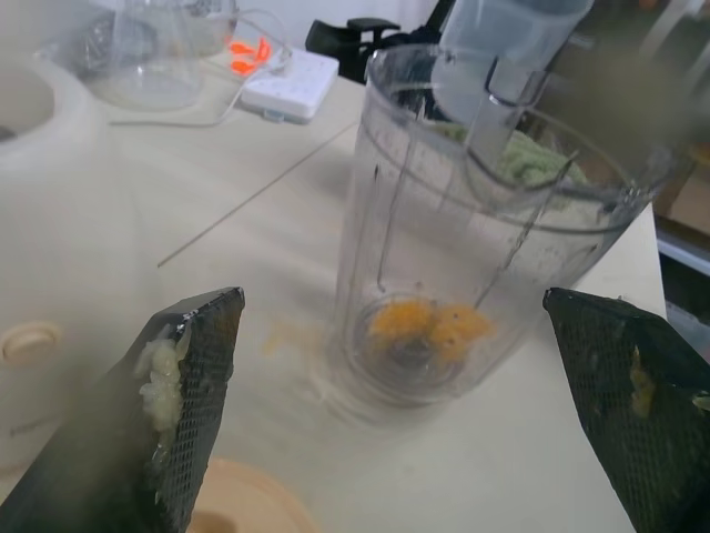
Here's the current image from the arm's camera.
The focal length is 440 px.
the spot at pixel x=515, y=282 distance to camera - 16.0 cm
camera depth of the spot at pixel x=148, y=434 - 5.6 cm
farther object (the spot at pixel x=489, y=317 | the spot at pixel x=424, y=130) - The spot at pixel x=489, y=317
